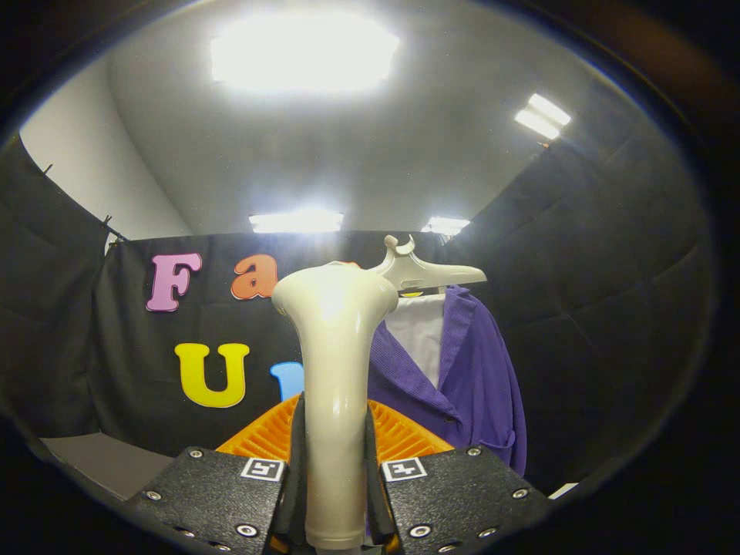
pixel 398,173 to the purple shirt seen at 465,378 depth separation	2.06m.
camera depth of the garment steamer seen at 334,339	0.13m.
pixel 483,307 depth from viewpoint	0.48m.
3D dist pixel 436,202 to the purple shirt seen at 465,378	3.10m.
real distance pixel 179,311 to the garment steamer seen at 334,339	1.03m.
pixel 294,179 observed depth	2.29m.
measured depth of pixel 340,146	1.94m.
